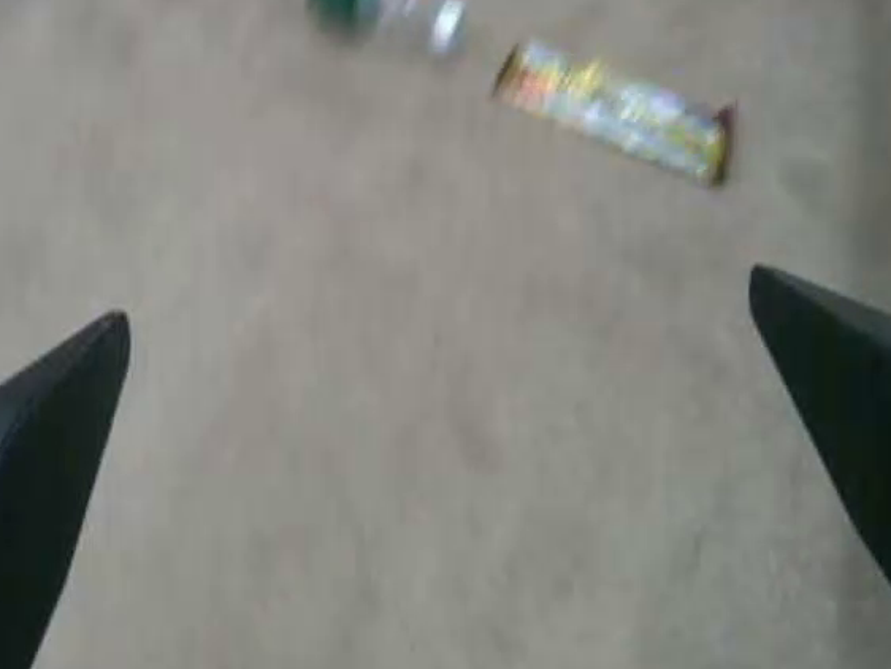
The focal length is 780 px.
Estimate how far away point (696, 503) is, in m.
0.476
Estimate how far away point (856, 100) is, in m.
0.707
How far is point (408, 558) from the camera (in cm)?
45.4
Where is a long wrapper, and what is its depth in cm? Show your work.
Position in the image: (652, 124)
Edges: (500, 73), (729, 148)
Size in the image = sqrt((729 - 500)^2 + (148 - 73)^2) = 241 px
Physical size ≈ 20.4 cm
Depth = focal length * physical size / size in the image = 780 * 20.4 / 241 = 66.0 cm
